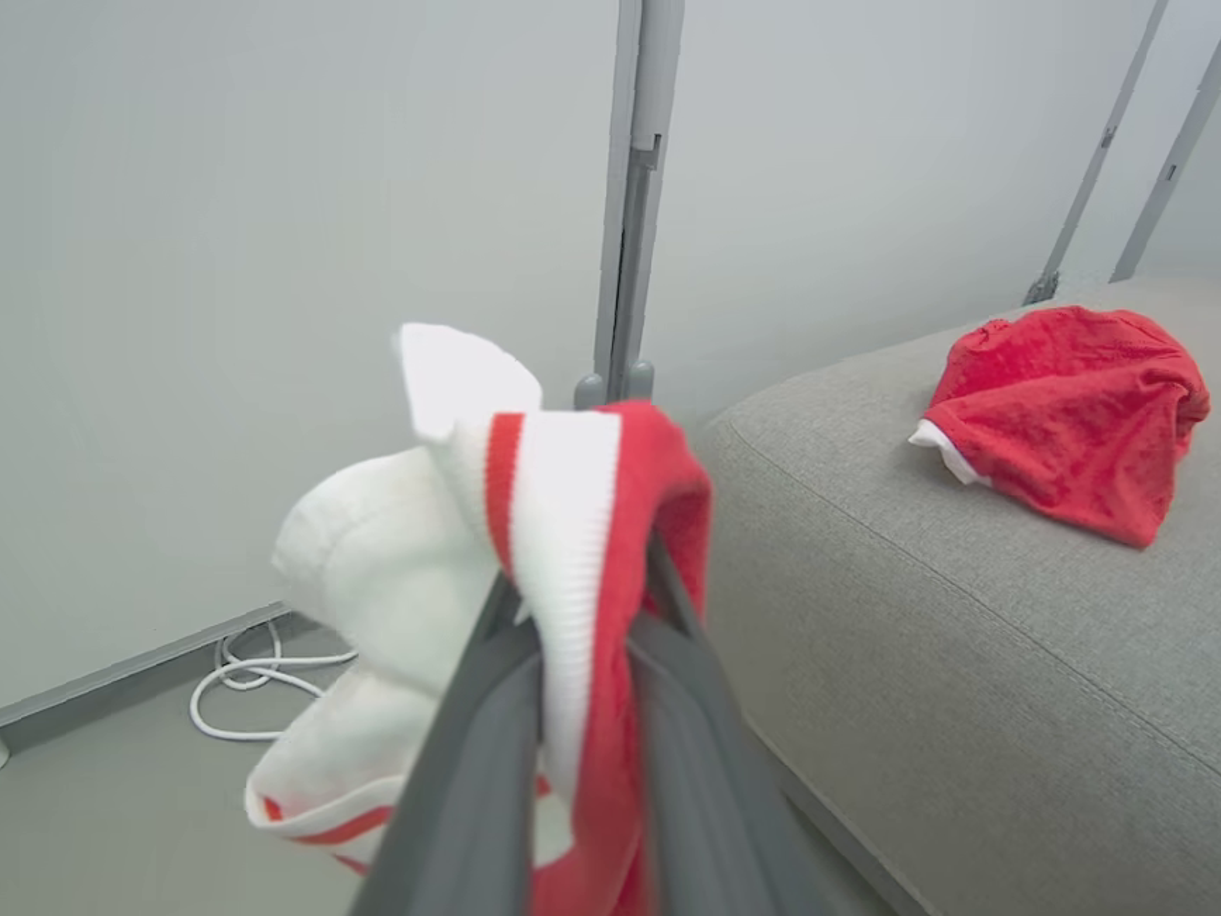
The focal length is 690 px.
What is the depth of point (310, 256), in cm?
56.0
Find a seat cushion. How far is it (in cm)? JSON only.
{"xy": [1059, 712], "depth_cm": 36.4}
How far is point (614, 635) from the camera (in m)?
0.078
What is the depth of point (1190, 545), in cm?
40.7
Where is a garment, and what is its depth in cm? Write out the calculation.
Position in the image: (1065, 412)
Endpoints: (948, 356), (1184, 453)
Size in pixels = √((1184 − 948)² + (453 − 356)²) = 255 px
True size ≈ 15.9 cm
Depth = focal length × true size / size in pixels = 690 × 15.9 / 255 = 43.0 cm
